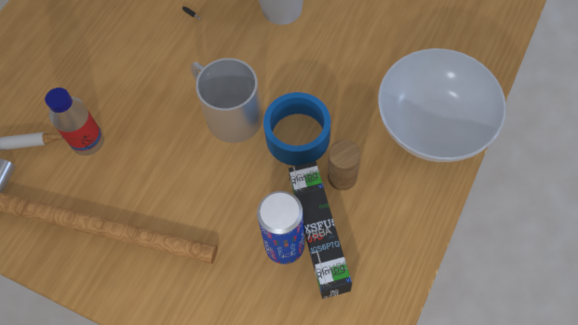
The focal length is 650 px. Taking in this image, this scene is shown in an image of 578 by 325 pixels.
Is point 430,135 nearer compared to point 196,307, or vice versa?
point 196,307

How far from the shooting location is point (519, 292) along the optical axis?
64.19 inches

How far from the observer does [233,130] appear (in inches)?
36.01

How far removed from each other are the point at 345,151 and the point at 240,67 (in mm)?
192

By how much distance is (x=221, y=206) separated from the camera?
0.91 meters

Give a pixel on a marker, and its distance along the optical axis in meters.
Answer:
(24, 141), 0.944 meters

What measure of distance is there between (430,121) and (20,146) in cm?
58.8

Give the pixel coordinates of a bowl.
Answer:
[441,104]

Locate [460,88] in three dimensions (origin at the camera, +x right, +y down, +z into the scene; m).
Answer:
(0.256, -0.110, 0.955)

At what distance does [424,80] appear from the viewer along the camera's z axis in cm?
96.2

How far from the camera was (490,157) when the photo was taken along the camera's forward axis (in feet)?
5.88

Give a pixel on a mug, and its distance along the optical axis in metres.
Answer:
(229, 92), 0.972 metres

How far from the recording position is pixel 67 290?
34.19 inches

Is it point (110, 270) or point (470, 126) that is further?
point (470, 126)

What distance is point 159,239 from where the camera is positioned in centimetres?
86.5

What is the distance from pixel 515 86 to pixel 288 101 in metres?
1.18

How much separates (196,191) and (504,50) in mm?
520

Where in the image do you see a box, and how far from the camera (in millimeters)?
(320,231), 843 millimeters

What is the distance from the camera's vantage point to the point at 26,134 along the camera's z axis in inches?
37.35

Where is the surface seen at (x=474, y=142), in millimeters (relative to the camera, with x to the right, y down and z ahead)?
(265, -29, 913)
